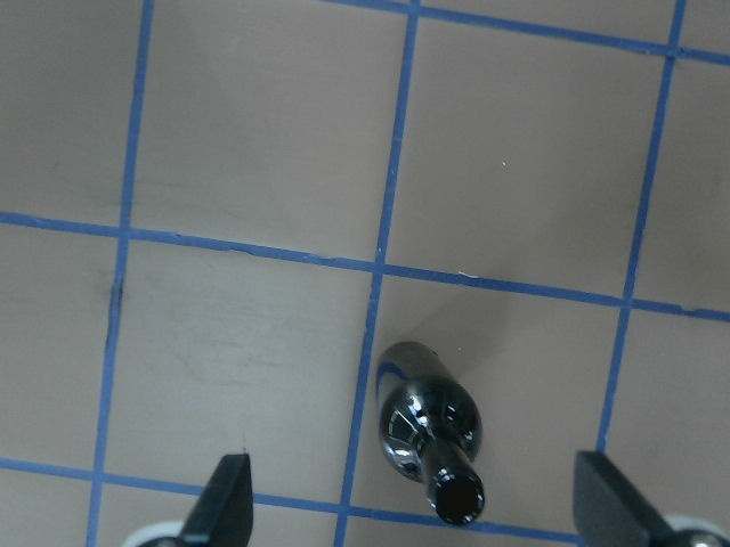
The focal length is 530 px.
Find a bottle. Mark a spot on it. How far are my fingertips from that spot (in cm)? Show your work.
Where the fingertips would meet: at (408, 464), depth ~ 16.0 cm
Bottle: at (429, 415), depth ~ 34.1 cm
Ahead = object depth - fingertip depth = 34.1 - 16.0 = 18.1 cm
Right of the fingertips ~ 2.7 cm
Down from the fingertips ~ 3.4 cm
Total distance = sqrt(ahead**2 + right**2 + down**2) = sqrt(18.1**2 + 2.7**2 + 3.4**2) = 18.6 cm
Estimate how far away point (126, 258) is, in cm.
49.5
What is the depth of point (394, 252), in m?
0.50
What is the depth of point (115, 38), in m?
0.48
